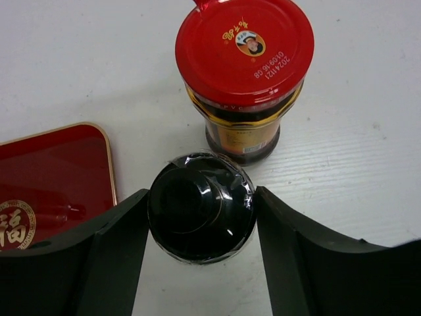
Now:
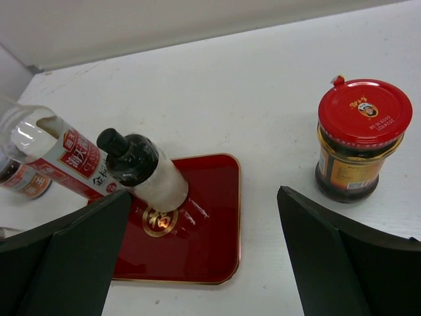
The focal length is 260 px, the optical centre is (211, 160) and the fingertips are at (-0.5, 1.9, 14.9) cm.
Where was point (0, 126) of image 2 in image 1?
out of view
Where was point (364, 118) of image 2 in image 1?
[246, 60]
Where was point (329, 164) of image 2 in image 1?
[214, 130]
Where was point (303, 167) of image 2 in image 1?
[193, 125]
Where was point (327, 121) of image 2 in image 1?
[191, 72]
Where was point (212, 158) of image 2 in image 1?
[66, 131]
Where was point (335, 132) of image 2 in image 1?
[204, 91]
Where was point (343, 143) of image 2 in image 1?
[218, 106]
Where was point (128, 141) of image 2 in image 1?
out of view
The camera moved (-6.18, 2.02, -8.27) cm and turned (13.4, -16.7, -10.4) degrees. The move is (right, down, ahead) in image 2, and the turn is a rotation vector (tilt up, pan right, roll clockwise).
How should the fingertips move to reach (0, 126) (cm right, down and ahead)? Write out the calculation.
Match in image 1: out of view, so can't triangulate
Depth by eye ≈ 24.6 cm
Right of the camera ≈ -20.3 cm
Down from the camera ≈ -3.3 cm
Offset = (right, down, depth) - fingertips = (-20.3, -3.3, 24.6) - (-0.5, 1.9, 14.9) = (-19.8, -5.2, 9.7) cm
Would closing now pinch that exact spot? no
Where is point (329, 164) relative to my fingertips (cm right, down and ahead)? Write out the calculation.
Match in image 1: (214, 130)
Lens distortion: small
Without the rotation = (214, 130) rotated by (-13.4, 16.7, 10.4) degrees = (292, 200)
Parallax in x = 292 - 329 = -37 px
Pixels from centre = 292 - 211 = 81 px
Depth = (focal length * move right - pixels from centre * move ahead) / parallax = (260 * (-6.18) - 81 * (-8.27)) / (-37) = (-1606.8 - (-669.87)) / (-37) = -936.93 / (-37) = 25.3 cm
Right of the camera ≈ 11.7 cm
Down from the camera ≈ 0.5 cm
Offset = (right, down, depth) - fingertips = (11.7, 0.5, 25.3) - (-0.5, 1.9, 14.9) = (12.2, -1.4, 10.4) cm
Would closing now pinch that exact spot? no
